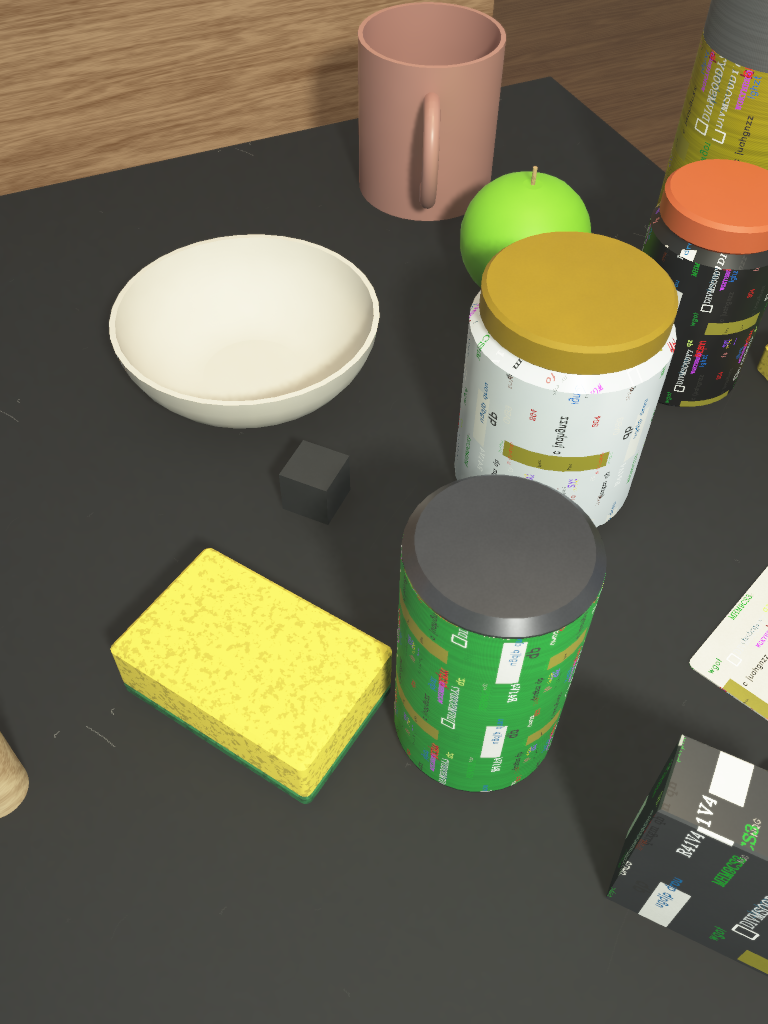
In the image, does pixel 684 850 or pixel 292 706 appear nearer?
pixel 684 850

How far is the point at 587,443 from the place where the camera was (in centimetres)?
40.1

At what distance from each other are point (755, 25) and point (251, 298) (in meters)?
0.293

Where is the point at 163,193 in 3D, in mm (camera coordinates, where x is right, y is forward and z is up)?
(-152, 646, 219)

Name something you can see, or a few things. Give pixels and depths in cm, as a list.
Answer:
- jar [566,365]: 37.3 cm
- can [491,626]: 28.3 cm

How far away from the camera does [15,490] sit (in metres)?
0.473

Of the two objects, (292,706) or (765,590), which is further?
(765,590)

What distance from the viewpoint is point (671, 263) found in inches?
17.86

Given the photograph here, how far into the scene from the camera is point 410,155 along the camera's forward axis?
594 mm

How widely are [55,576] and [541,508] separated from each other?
0.804ft

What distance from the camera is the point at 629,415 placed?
396 millimetres

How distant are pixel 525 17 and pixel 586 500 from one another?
2311 mm

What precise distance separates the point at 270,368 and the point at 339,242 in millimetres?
132

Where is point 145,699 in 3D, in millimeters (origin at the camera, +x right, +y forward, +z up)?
(-100, 394, -79)

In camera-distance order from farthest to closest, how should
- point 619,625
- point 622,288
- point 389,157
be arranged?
point 389,157
point 619,625
point 622,288

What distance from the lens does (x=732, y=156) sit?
1.583 feet

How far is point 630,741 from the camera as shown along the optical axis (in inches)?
15.33

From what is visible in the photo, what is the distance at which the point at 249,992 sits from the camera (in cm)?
32.7
